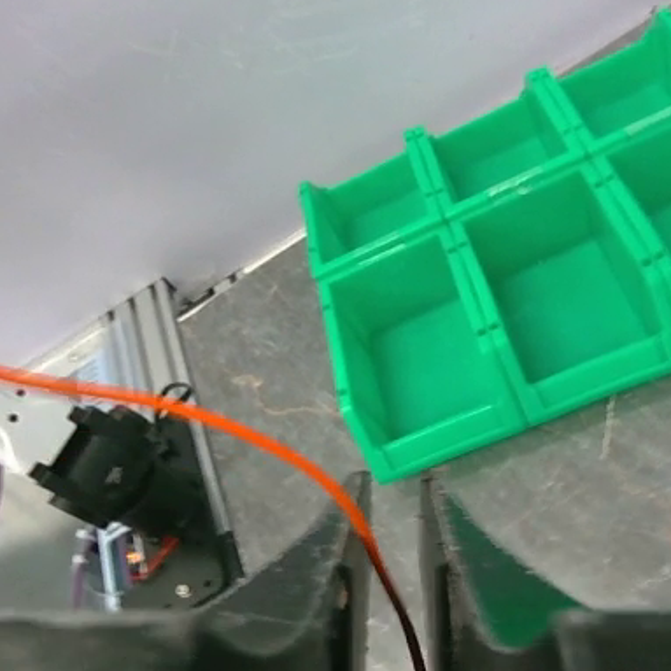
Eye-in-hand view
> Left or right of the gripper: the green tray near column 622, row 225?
From what I can see, right.
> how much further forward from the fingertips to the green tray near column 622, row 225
Roughly 32.6 centimeters.
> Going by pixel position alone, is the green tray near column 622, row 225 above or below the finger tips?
The green tray near column 622, row 225 appears above the finger tips in the image.
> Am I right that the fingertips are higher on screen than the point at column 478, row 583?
Yes.
